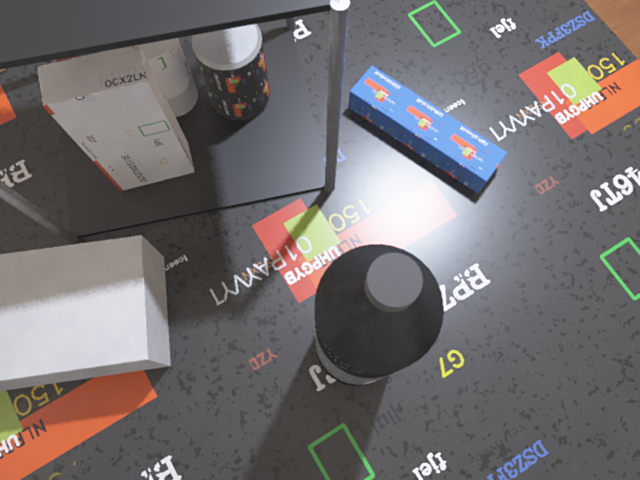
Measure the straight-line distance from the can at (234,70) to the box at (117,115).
133 mm
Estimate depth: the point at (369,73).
646 mm
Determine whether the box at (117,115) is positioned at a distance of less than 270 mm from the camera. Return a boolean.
False
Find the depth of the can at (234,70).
562 mm
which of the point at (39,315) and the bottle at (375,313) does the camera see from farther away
The point at (39,315)
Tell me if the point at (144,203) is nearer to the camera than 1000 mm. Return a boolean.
True
